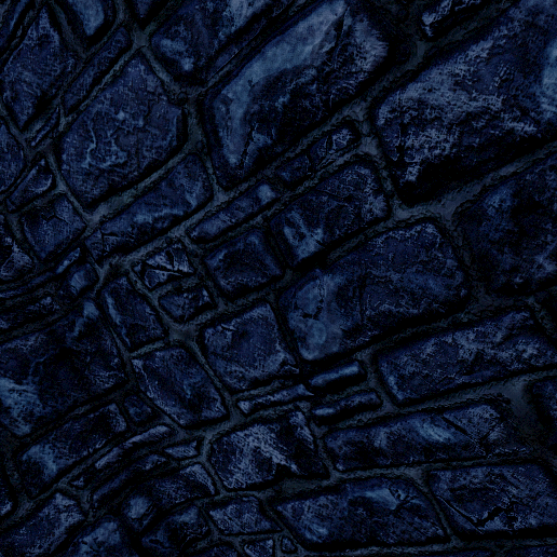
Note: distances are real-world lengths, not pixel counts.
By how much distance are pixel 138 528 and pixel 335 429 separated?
2234mm

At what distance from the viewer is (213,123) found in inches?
88.2

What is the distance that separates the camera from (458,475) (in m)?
2.07

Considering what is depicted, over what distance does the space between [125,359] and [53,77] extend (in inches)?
87.3

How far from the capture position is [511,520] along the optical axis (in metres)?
1.99

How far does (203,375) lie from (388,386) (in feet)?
4.75

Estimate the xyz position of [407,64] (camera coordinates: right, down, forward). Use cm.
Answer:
(64, -104, 174)

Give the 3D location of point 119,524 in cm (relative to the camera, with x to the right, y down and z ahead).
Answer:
(-143, 222, 304)

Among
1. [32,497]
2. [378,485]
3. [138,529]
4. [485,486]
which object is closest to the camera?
[485,486]

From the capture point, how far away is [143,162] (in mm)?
2528

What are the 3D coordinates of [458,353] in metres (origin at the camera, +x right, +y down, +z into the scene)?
(1.04, 0.44, 1.92)

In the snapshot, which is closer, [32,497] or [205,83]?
[205,83]

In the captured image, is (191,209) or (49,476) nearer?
(191,209)

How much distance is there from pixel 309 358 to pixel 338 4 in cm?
198

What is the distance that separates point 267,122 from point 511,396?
83.0 inches

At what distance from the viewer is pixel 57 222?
3030 millimetres

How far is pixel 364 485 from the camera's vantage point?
7.79 feet

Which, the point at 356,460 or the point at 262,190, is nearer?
the point at 262,190

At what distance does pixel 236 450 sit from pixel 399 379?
5.08ft

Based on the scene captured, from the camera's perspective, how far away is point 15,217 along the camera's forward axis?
10.5 ft

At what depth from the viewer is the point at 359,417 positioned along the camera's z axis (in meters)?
2.27

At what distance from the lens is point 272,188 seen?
2.17m

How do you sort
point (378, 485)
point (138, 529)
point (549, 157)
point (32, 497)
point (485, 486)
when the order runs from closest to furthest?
point (549, 157)
point (485, 486)
point (378, 485)
point (32, 497)
point (138, 529)
